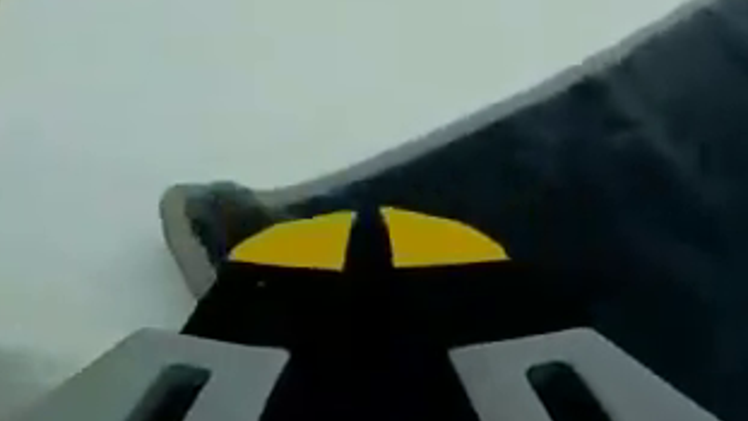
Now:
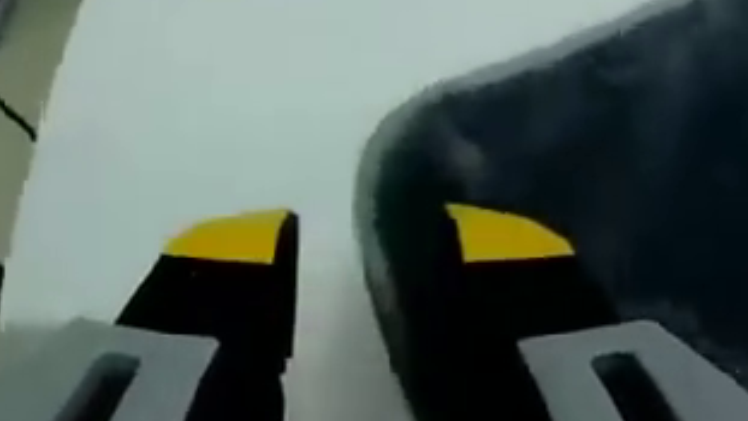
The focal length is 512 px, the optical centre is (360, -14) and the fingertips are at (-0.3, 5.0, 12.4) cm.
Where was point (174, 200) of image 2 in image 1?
[70, 221]
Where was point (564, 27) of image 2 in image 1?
[443, 90]
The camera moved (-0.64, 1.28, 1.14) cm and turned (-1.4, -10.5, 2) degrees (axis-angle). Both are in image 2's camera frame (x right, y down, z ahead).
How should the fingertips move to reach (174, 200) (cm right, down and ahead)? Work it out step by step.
Same point in image 1: (70, 221)
Lens distortion: too large to triangulate
Depth by eye: about 16.8 cm
Right of the camera: about -6.9 cm
Down from the camera: about 7.9 cm
From the fingertips = (right, down, depth) - fingertips = (-6.9, 7.9, 16.8) - (-0.3, 5.0, 12.4) = (-6.6, 2.9, 4.4) cm
Between the fingers? no
